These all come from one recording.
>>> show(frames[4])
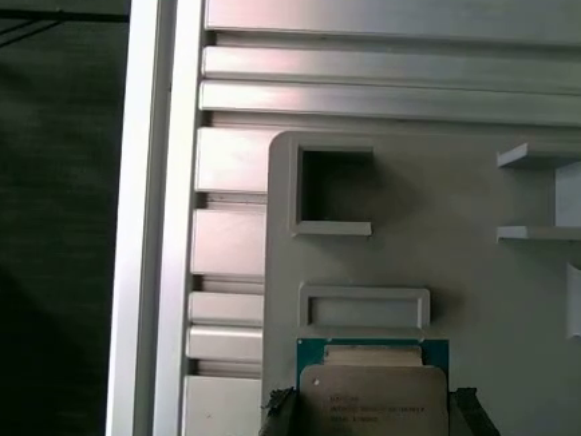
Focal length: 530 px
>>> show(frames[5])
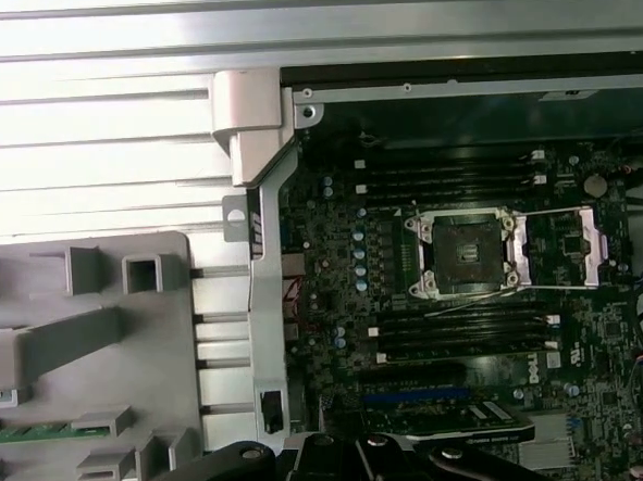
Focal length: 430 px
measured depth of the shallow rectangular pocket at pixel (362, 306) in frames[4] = 9 inches
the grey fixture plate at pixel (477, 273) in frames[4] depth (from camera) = 9 inches
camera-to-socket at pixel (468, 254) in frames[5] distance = 14 inches
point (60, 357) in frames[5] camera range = 11 inches
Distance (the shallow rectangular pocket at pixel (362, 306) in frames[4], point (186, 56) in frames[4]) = 6 inches
